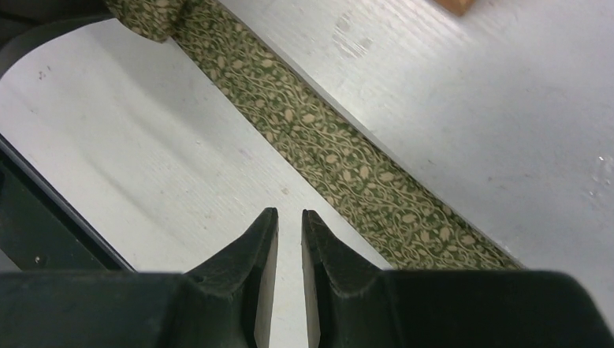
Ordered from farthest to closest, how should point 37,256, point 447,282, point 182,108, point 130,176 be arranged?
point 37,256 > point 130,176 > point 182,108 > point 447,282

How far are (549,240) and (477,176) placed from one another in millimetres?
52

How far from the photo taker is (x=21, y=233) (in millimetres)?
407

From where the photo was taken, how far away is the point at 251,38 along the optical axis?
21.7cm

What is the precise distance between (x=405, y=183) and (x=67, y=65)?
30.7 centimetres

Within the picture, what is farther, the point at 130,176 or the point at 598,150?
the point at 130,176

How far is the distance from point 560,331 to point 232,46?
0.230m

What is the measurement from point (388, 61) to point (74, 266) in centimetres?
40.6

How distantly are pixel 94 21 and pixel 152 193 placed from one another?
0.471 ft

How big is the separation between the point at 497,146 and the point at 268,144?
0.143m

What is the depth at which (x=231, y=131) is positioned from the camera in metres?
0.252

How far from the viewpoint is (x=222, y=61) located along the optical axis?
0.234 meters

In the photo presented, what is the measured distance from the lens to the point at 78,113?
310 millimetres

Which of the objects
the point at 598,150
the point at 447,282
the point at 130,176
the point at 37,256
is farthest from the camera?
the point at 37,256

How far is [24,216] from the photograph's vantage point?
1.293ft

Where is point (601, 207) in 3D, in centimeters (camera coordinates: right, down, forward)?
(15.2, 1.7, 18.0)

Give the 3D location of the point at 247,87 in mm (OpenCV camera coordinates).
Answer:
(-41, -59, 233)

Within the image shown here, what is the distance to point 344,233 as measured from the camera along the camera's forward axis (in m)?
0.241

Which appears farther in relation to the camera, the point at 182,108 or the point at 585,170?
the point at 182,108

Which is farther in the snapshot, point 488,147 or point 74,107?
point 74,107

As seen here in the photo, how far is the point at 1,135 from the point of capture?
1.210 ft

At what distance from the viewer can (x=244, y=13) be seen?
0.221 meters

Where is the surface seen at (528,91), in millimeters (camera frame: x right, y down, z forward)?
(113, -42, 177)
